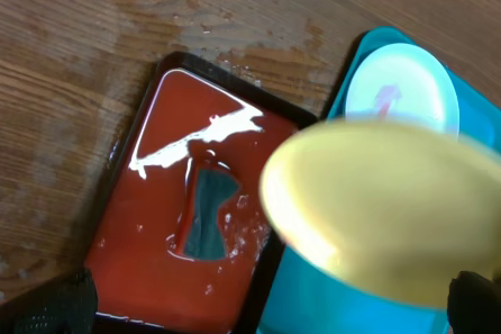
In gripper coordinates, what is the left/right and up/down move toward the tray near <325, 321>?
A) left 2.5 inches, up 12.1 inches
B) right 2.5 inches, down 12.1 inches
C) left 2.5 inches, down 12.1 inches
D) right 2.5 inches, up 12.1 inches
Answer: B
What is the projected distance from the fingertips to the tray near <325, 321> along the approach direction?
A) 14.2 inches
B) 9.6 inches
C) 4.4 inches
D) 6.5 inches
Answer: B
